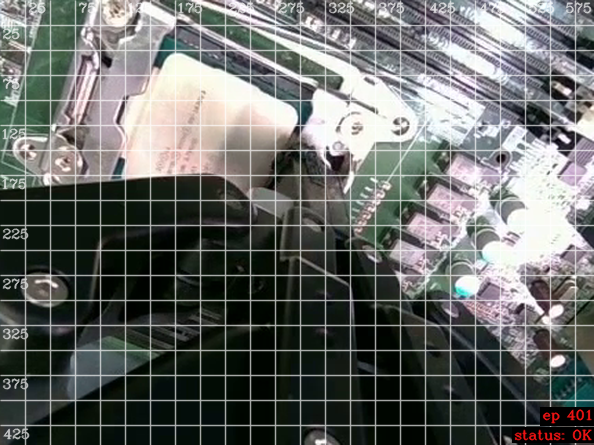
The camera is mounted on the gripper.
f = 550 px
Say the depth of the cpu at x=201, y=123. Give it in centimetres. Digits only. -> 15
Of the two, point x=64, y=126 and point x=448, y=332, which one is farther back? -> point x=64, y=126
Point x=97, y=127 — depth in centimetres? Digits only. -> 15
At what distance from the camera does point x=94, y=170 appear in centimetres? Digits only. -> 16
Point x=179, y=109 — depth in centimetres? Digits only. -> 15
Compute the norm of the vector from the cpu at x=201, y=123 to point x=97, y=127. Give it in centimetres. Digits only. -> 3
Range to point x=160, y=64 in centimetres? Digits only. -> 14
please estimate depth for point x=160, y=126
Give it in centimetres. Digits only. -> 15
